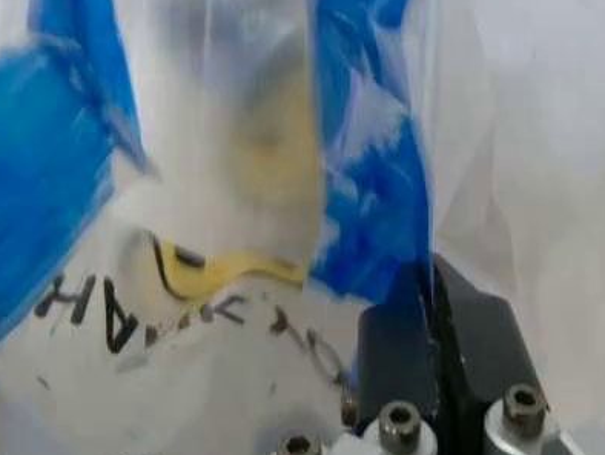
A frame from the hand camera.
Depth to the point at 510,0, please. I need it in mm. About 315 millimetres
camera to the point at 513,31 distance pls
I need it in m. About 0.321 metres
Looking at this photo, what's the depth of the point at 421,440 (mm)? About 83 millimetres
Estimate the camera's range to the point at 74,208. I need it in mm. About 180 millimetres
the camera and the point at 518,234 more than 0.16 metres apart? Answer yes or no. Yes
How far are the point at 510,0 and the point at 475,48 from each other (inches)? About 1.2 inches
